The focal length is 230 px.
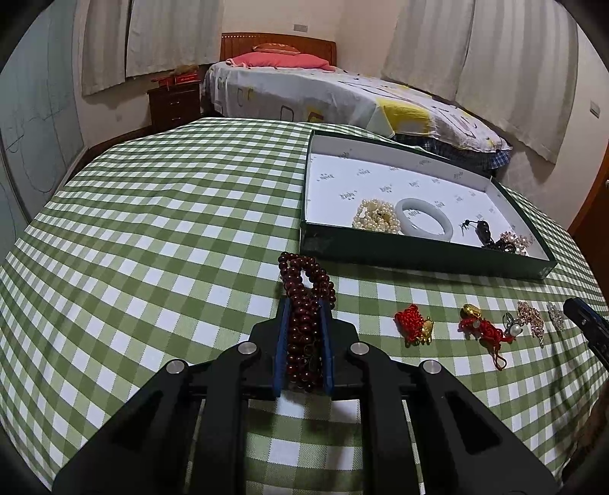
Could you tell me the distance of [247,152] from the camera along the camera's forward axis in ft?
1.01

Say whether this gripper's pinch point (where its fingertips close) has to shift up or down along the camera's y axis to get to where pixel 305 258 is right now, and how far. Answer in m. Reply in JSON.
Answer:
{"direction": "up", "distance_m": 0.027}

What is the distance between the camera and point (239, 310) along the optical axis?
14.2 cm

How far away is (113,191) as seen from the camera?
222 millimetres

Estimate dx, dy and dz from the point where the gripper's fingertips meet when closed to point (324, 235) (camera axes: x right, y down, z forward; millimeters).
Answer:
(14, -42, 28)

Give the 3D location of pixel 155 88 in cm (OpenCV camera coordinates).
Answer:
(-123.0, -128.7, 130.2)

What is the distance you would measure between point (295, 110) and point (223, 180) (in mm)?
615

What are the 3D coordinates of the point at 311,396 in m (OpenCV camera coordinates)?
(0.003, 0.081, 0.108)

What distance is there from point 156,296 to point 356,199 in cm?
20.9

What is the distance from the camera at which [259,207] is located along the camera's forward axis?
0.716 feet

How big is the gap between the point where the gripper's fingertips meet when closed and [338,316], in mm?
29

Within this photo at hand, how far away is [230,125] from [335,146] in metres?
0.22

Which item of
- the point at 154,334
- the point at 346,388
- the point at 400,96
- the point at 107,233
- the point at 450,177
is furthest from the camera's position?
the point at 400,96

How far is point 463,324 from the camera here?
0.461 feet

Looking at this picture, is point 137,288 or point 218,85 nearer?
point 137,288

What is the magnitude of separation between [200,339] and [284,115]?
0.85 metres

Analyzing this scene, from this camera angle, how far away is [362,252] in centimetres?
17.0

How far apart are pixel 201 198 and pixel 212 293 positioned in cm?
11.9

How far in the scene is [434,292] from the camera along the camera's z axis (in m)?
0.17

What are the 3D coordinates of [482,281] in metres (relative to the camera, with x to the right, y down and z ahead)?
(0.172, 0.035, 0.179)

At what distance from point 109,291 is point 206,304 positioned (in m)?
0.09

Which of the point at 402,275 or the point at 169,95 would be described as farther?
the point at 169,95

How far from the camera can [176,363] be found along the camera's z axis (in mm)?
64

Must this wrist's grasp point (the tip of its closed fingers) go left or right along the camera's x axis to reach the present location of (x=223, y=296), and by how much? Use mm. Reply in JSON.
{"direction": "left", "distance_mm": 54}

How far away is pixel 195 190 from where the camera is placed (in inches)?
9.07

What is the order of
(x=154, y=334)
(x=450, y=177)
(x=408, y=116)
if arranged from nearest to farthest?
1. (x=154, y=334)
2. (x=450, y=177)
3. (x=408, y=116)

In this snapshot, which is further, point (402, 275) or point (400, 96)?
point (400, 96)
